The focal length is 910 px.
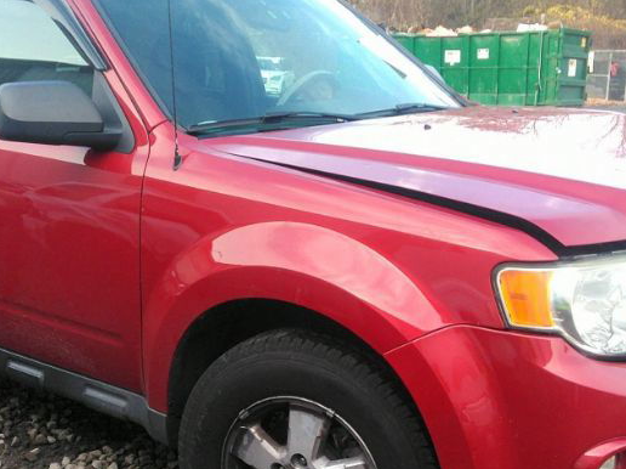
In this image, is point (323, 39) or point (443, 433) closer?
point (443, 433)

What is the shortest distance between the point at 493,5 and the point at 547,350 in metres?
43.1

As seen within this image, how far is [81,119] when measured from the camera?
8.78 ft

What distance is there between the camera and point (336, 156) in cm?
252

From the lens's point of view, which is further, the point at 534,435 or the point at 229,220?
the point at 229,220

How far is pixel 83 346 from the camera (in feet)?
9.77

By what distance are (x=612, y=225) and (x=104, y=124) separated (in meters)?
1.47

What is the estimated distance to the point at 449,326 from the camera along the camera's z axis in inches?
83.3

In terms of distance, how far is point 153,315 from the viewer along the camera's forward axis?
2.69 meters

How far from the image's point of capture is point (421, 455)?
7.23ft

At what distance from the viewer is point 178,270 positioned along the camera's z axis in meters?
2.60

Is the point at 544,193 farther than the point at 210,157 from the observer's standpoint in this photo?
No

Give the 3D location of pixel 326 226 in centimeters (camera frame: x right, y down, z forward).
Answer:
(3, -2, 233)

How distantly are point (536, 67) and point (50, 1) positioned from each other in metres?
20.2

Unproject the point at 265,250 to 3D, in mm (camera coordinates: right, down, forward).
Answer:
(-127, 45, 2397)

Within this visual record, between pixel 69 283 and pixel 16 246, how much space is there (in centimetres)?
28

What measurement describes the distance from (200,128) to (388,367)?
100 cm

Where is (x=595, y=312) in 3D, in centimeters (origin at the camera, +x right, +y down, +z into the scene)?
(64, 18, 210)

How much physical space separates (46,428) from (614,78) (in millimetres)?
31316

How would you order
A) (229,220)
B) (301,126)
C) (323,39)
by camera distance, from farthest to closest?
(323,39)
(301,126)
(229,220)

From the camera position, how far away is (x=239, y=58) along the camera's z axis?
317 cm

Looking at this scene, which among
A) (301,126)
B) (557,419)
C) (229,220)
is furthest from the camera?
(301,126)

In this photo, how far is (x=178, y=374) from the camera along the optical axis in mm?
2720
